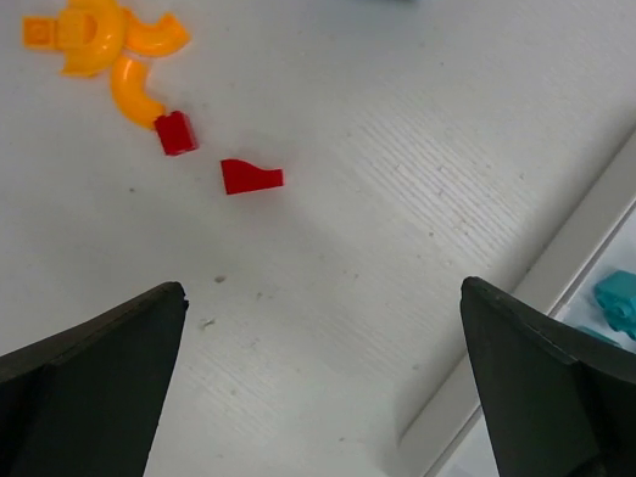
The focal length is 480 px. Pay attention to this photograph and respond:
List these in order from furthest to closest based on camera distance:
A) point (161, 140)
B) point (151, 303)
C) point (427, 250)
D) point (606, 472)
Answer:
1. point (427, 250)
2. point (161, 140)
3. point (151, 303)
4. point (606, 472)

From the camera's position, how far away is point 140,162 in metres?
0.272

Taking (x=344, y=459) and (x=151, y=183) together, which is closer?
(x=151, y=183)

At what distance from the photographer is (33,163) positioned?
0.270m

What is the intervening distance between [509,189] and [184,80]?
0.196 meters

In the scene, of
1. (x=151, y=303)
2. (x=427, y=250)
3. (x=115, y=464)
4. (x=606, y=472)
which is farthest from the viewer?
(x=427, y=250)

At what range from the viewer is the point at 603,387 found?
0.069 metres

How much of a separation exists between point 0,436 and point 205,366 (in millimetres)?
223

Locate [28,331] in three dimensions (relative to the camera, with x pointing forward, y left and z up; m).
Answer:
(0.283, 0.167, -0.054)

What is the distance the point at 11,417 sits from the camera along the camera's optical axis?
74 mm

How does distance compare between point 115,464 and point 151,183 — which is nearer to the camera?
point 115,464

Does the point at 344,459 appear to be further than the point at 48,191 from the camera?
Yes

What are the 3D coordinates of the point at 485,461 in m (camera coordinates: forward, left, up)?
(0.296, -0.104, -0.139)

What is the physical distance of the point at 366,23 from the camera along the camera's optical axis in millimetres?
265

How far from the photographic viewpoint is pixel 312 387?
0.960 ft

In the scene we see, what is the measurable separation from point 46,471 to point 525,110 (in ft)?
0.913

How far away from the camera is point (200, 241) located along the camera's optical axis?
0.915 feet

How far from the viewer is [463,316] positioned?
5.74 inches

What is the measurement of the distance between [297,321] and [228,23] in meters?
0.173

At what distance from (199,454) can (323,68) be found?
0.240 metres

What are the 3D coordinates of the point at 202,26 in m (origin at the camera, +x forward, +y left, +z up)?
(0.263, 0.063, 0.116)

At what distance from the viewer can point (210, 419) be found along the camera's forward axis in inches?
11.56

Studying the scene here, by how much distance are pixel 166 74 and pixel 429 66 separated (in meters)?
0.147
